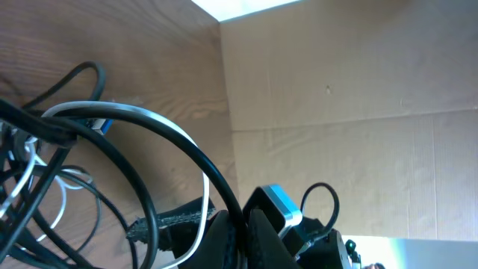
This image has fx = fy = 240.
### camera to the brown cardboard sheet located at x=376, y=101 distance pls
~74.9cm.

